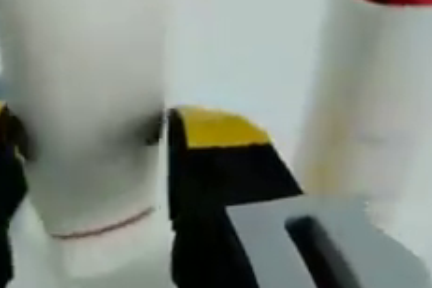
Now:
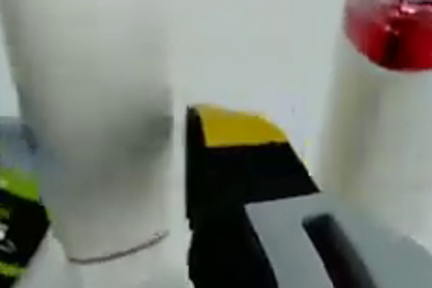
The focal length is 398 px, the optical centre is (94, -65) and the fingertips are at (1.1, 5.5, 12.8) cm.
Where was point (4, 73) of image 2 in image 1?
out of view
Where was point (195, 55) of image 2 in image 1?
[184, 25]
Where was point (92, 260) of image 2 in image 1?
[75, 236]
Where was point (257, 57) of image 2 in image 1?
[242, 29]
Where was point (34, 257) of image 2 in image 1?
[14, 226]
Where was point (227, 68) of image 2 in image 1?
[213, 38]
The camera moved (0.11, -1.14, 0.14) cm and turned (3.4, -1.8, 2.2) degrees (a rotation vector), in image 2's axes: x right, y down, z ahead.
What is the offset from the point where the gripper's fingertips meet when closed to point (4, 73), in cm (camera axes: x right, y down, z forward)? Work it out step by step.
Match in image 1: out of view, so can't triangulate
Estimated depth ≈ 36.0 cm
Right of the camera ≈ -8.6 cm
Down from the camera ≈ 13.4 cm
From the fingertips = (right, down, depth) − fingertips = (-8.6, 13.4, 36.0) − (1.1, 5.5, 12.8) = (-9.7, 7.9, 23.2) cm
Between the fingers? no
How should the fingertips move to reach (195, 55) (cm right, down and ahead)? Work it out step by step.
Match in image 1: (184, 25)
Lens distortion: too large to triangulate
Estimated depth ≈ 37.1 cm
Right of the camera ≈ 10.0 cm
Down from the camera ≈ 11.8 cm
From the fingertips = (right, down, depth) − fingertips = (10.0, 11.8, 37.1) − (1.1, 5.5, 12.8) = (8.9, 6.3, 24.3) cm
Between the fingers? no
